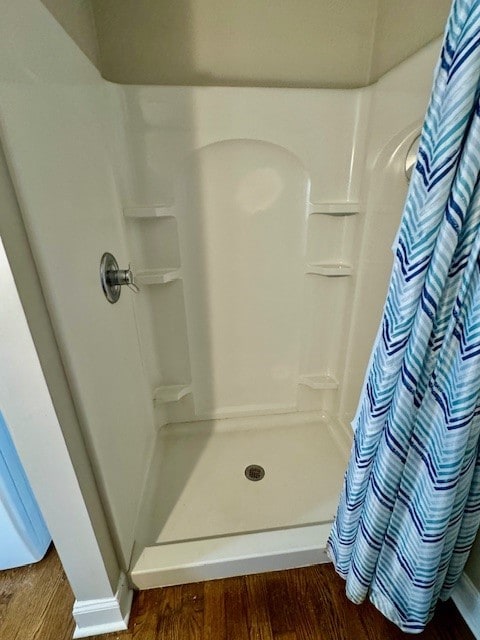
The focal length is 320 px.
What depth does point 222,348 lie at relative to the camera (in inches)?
59.4

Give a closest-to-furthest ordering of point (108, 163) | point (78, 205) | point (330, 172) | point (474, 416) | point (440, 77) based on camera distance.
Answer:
point (440, 77) < point (474, 416) < point (78, 205) < point (108, 163) < point (330, 172)

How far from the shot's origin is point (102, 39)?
3.52ft

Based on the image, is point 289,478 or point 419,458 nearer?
point 419,458

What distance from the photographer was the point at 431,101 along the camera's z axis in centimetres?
52

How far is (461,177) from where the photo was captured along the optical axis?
500 millimetres

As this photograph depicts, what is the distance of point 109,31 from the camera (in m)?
1.07

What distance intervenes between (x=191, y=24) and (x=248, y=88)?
28cm

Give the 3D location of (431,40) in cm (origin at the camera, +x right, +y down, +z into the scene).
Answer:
(54, -79, 91)

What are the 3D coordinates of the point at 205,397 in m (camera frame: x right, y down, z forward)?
(-0.17, 0.38, 1.59)

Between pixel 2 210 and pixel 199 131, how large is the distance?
86cm

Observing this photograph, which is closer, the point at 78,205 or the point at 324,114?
the point at 78,205

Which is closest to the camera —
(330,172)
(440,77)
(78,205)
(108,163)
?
(440,77)

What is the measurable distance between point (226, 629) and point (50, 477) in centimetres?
72

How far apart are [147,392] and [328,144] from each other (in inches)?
49.0

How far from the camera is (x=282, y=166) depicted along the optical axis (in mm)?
1251

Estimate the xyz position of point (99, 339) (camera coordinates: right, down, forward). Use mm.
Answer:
(-363, 50, 825)

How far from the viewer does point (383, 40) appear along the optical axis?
3.64ft

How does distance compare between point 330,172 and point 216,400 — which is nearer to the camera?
point 330,172

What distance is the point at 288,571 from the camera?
41.8 inches

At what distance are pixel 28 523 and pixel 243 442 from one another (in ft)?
2.85

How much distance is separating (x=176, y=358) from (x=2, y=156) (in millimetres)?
1090

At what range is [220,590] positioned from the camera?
1013 mm
